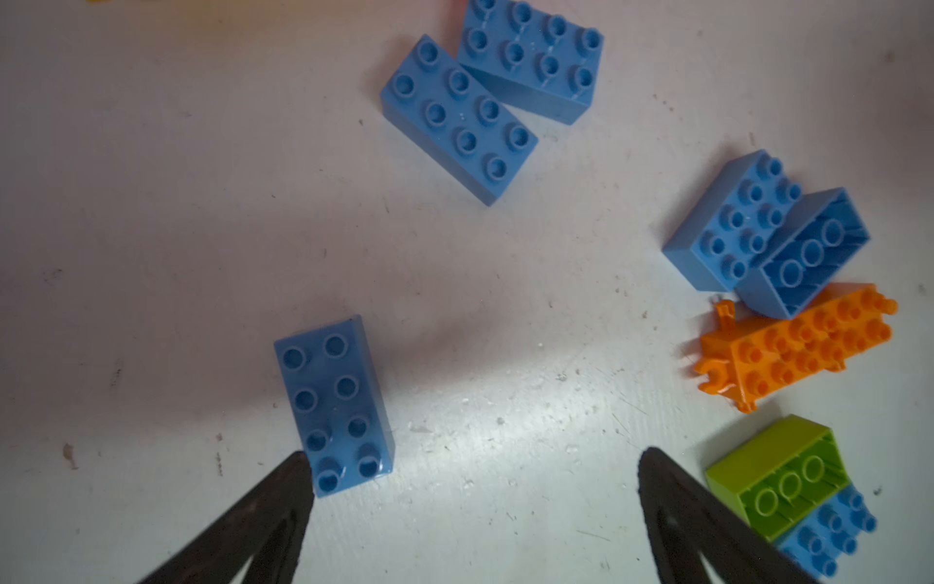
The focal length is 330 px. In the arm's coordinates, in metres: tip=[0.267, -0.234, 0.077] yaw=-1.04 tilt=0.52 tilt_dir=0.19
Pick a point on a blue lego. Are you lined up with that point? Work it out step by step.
Blue lego: at (439, 106)
Going straight down, the gripper lands at: (443, 399)
Gap right in the picture ≈ -0.005 m
Gap up in the picture ≈ 0.120 m
Picture right, in the arm's axes = (cos(yaw), sin(yaw)) = (cos(-1.04), sin(-1.04)) = (0.506, -0.862)
Picture up, in the arm's axes = (-sin(yaw), cos(yaw)) = (0.862, 0.506)
Move = gap right · picture right + gap up · picture up = -0.005 · (0.506, -0.862) + 0.120 · (0.862, 0.506) = (0.101, 0.065) m
Goal = tip + move = (0.267, -0.234) + (0.101, 0.065) = (0.368, -0.169) m
Distance to move = √(0.101² + 0.065²) = 0.120 m
Lined up (within 0.02 m)? 0.120 ≥ 0.02, so no
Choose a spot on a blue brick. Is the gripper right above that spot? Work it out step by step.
Blue brick: at (326, 366)
Going straight down, the gripper lands at: (443, 399)
Gap right in the picture ≈ -0.051 m
Gap up in the picture ≈ 0.020 m
Picture right, in the arm's axes = (cos(yaw), sin(yaw)) = (cos(-1.04), sin(-1.04)) = (0.506, -0.862)
Picture up, in the arm's axes = (-sin(yaw), cos(yaw)) = (0.862, 0.506)
Move = gap right · picture right + gap up · picture up = -0.051 · (0.506, -0.862) + 0.020 · (0.862, 0.506) = (-0.009, 0.054) m
Goal = tip + move = (0.267, -0.234) + (-0.009, 0.054) = (0.258, -0.180) m
Distance to move = √((-0.009)² + 0.054²) = 0.055 m
Lined up (within 0.02 m)? 0.055 ≥ 0.02, so no
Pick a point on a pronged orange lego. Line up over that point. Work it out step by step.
Pronged orange lego: at (763, 354)
Going straight down, the gripper lands at: (443, 399)
Gap right in the picture ≈ 0.158 m
Gap up in the picture ≈ 0.020 m
Picture right, in the arm's axes = (cos(yaw), sin(yaw)) = (cos(-1.04), sin(-1.04)) = (0.506, -0.862)
Picture up, in the arm's axes = (-sin(yaw), cos(yaw)) = (0.862, 0.506)
Move = gap right · picture right + gap up · picture up = 0.158 · (0.506, -0.862) + 0.020 · (0.862, 0.506) = (0.097, -0.126) m
Goal = tip + move = (0.267, -0.234) + (0.097, -0.126) = (0.364, -0.360) m
Distance to move = √(0.097² + (-0.126)²) = 0.159 m
Lined up already (within 0.02 m)? 0.159 ≥ 0.02, so no
